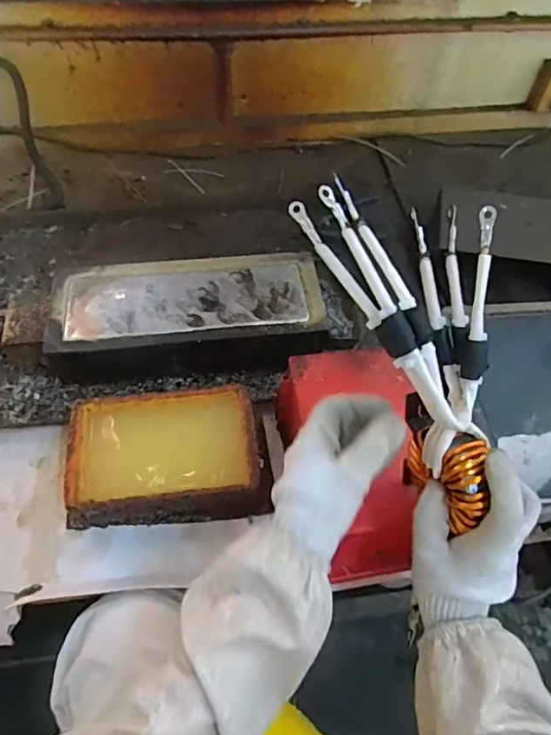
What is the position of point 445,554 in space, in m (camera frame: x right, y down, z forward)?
(0.131, 0.143, 0.414)

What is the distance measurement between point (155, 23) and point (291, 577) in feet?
2.94

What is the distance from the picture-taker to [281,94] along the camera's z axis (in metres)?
1.00

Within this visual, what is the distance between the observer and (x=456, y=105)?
1061 mm

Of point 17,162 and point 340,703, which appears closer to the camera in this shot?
point 17,162

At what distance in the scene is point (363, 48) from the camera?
3.135 feet

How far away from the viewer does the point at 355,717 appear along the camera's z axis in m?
1.15

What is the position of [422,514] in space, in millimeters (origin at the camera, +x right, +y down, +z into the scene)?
(117, 117, 428)

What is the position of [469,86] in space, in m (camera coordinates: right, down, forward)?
(0.373, -0.539, 1.033)

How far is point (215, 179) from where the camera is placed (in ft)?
3.16

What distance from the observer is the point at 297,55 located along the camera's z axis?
3.126 ft

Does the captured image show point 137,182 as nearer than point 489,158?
Yes

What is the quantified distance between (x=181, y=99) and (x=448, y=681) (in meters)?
0.97

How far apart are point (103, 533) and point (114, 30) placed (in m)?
0.76

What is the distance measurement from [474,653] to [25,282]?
2.433 feet

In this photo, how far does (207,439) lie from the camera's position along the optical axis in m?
0.58

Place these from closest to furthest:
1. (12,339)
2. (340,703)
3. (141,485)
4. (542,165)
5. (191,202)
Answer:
(141,485) → (12,339) → (191,202) → (542,165) → (340,703)

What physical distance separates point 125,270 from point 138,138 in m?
0.43

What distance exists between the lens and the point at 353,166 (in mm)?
990

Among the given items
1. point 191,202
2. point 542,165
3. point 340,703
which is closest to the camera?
point 191,202

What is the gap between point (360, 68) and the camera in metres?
0.98

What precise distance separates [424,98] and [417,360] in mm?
851

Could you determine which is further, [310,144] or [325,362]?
[310,144]
